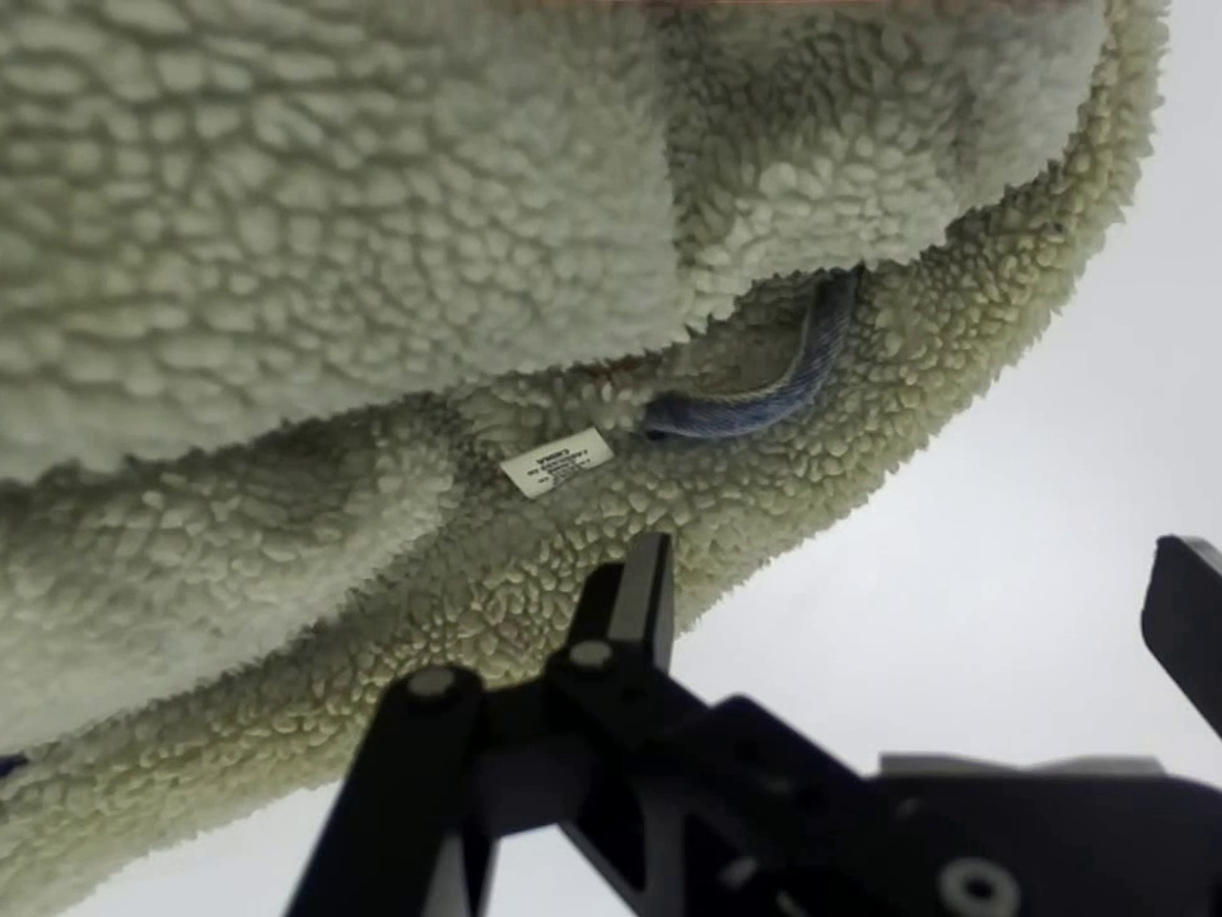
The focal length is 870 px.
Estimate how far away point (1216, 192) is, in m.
0.29
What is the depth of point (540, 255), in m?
0.12
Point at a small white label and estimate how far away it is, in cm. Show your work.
Location: (539, 469)
Endpoints: (514, 481), (605, 444)
Span in pixels = sqrt((605 - 514)^2 + (481 - 444)^2) = 98 px
Physical span: about 2.5 cm
Depth = focal length * physical span / span in pixels = 870 * 2.5 / 98 = 22.2 cm
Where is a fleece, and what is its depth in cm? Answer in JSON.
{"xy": [358, 237], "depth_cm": 9.7}
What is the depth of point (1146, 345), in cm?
31.7
